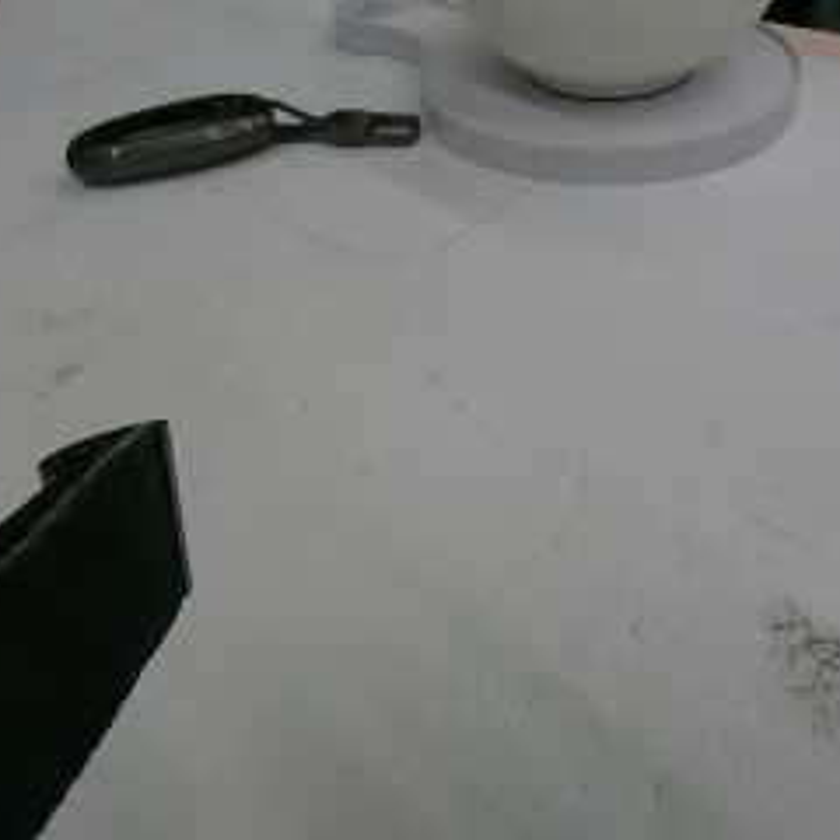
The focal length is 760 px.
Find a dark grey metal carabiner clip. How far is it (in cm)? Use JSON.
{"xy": [187, 134], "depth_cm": 31.2}
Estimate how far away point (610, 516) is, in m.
0.18
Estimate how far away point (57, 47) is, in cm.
45.7
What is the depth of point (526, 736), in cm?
14.5
